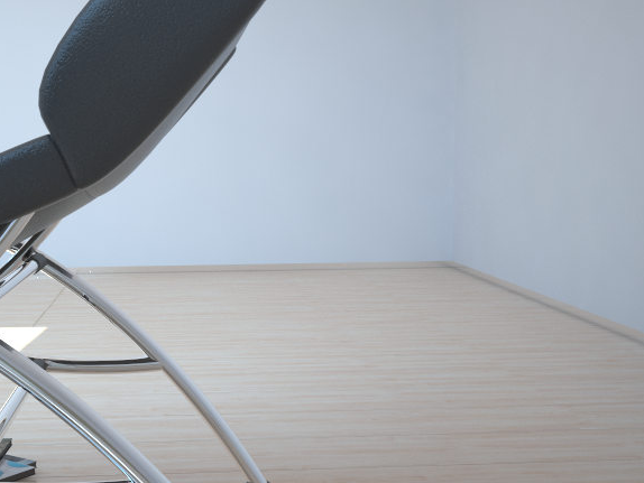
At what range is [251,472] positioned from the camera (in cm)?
198

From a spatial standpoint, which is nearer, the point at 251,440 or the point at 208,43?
the point at 208,43

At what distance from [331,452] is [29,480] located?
701mm

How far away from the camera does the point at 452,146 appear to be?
6.19 m

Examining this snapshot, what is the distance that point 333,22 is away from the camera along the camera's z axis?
19.7 ft

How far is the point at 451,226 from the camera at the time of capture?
623 centimetres

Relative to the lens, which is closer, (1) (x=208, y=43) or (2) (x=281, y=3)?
(1) (x=208, y=43)

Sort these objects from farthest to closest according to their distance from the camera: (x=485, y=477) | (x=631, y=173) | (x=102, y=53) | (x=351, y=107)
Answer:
(x=351, y=107) > (x=631, y=173) > (x=485, y=477) > (x=102, y=53)

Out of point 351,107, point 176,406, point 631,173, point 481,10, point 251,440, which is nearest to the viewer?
point 251,440

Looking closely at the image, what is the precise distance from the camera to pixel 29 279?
564cm

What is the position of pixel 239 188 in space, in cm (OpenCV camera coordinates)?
(-50, -32, 602)

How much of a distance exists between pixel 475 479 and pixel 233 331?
1.93 m

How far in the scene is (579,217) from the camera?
4322 mm

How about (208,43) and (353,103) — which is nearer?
(208,43)

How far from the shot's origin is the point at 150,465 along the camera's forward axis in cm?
119

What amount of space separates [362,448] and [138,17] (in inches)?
58.1

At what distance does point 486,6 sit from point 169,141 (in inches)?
77.3

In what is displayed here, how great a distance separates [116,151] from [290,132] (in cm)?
490

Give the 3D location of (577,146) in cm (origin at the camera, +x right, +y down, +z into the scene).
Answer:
(108, -40, 434)

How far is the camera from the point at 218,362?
132 inches

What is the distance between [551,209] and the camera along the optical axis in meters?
4.63

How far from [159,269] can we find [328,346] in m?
2.55

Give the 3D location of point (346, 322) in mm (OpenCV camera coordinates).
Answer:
(100, 340, 4200)
